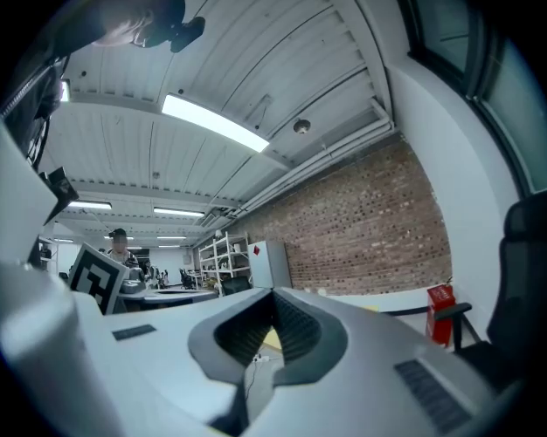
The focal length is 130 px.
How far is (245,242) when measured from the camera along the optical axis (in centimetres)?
354.6

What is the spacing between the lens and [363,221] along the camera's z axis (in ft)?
5.538

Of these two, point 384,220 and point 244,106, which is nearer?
point 244,106

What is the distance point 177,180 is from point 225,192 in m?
1.074

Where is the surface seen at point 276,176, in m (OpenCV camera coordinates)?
(0.065, -0.904, 2.772)

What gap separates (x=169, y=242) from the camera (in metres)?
4.492

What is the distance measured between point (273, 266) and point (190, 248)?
15.997ft

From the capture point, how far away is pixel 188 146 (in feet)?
5.110

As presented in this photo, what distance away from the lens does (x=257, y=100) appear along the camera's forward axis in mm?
1195

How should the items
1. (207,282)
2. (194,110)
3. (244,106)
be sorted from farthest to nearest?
(207,282) → (244,106) → (194,110)

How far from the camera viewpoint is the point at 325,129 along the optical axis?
1.719 metres

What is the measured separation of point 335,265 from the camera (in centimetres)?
191.1

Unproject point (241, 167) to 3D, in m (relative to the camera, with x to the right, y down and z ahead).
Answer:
(-0.578, -0.923, 2.285)

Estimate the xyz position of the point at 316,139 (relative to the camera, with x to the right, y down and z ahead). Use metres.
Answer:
(0.696, -1.292, 1.905)

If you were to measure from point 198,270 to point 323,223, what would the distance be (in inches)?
210.71

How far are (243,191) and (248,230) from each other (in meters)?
1.073

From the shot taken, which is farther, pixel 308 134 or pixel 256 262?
pixel 256 262

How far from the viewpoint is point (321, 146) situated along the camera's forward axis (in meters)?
2.088

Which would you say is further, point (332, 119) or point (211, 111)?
point (332, 119)

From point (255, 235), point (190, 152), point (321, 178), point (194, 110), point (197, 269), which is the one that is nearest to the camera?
point (194, 110)

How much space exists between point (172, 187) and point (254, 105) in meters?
2.259

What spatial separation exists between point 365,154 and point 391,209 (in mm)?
913

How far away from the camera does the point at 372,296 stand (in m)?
1.445
